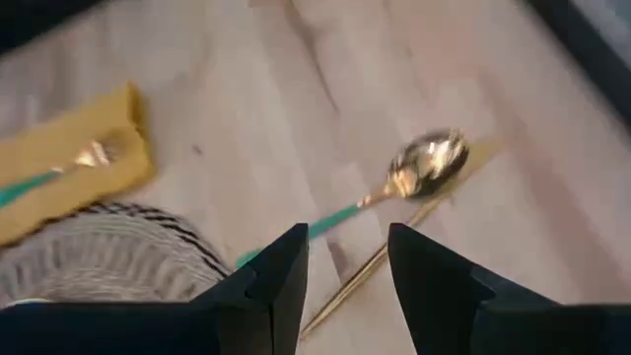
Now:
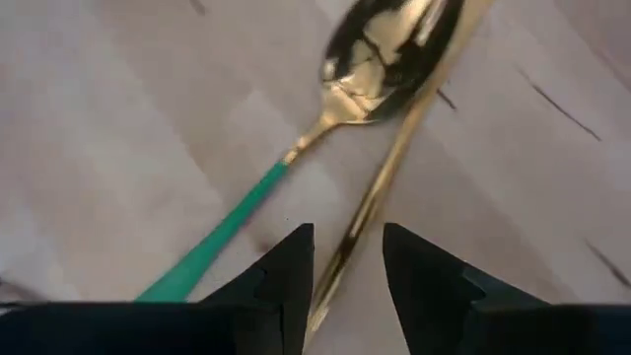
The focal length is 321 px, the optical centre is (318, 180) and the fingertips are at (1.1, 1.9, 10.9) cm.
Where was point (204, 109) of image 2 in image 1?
[323, 163]
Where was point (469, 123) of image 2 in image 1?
[459, 216]
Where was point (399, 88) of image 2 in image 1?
[427, 184]
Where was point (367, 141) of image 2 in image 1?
[403, 209]
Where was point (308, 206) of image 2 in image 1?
[362, 233]
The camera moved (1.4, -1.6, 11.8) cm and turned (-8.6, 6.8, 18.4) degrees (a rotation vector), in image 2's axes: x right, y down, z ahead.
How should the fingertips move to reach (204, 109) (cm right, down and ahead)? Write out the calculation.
Same point in image 1: (323, 163)
Lens distortion: small
With the camera's turn undone = (323, 163) rotated by (8.6, -6.8, -18.4) degrees = (271, 120)
Disparity in x = 271 - 204 = 67 px
Pixels from centre = 271 - 318 = -47 px
Depth = (focal length * move right - pixels from centre * move ahead) / disparity = (321 * 1.4 - (-47) * 11.8) / 67 = (449.4 - (-554.6)) / 67 = 1004 / 67 = 15.0 cm
Right of the camera = (x - centre x) * depth / focal length = (204 - 318) * 15.0 / 321 = -5.3 cm
Down from the camera = (y - centre y) * depth / focal length = (109 - 180) * 15.0 / 321 = -3.3 cm
Offset = (right, down, depth) - fingertips = (-5.3, -3.3, 15.0) - (1.1, 1.9, 10.9) = (-6.4, -5.2, 4.1) cm
If I closed now, would that point be between the fingertips? no
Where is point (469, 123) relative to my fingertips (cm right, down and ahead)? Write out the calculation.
Same point in image 1: (459, 216)
Lens distortion: small
With the camera's turn undone = (459, 216) rotated by (8.6, -6.8, -18.4) degrees = (413, 129)
Disparity in x = 413 - 469 = -56 px
Pixels from centre = 413 - 318 = 95 px
Depth = (focal length * move right - pixels from centre * move ahead) / disparity = (321 * 1.4 - 95 * 11.8) / (-56) = (449.4 - 1121) / (-56) = -671.6 / (-56) = 12.0 cm
Right of the camera = (x - centre x) * depth / focal length = (469 - 318) * 12.0 / 321 = 5.6 cm
Down from the camera = (y - centre y) * depth / focal length = (123 - 180) * 12.0 / 321 = -2.1 cm
Offset = (right, down, depth) - fingertips = (5.6, -2.1, 12.0) - (1.1, 1.9, 10.9) = (4.5, -4.0, 1.1) cm
If I closed now, would that point be between the fingertips? no
